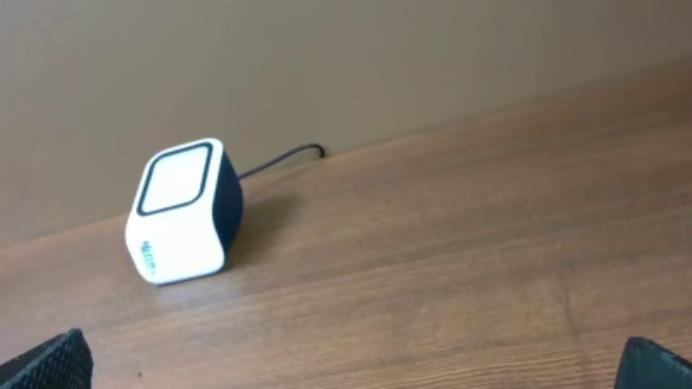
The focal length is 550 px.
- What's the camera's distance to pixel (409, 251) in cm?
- The camera is 43.8 cm from pixel (409, 251).
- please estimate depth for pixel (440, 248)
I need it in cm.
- The camera is 42.9 cm from pixel (440, 248).
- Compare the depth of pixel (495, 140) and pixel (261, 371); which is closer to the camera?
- Pixel (261, 371) is in front.
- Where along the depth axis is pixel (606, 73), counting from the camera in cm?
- I'd say 58.3 cm.
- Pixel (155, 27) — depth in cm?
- Depth: 58.5 cm.
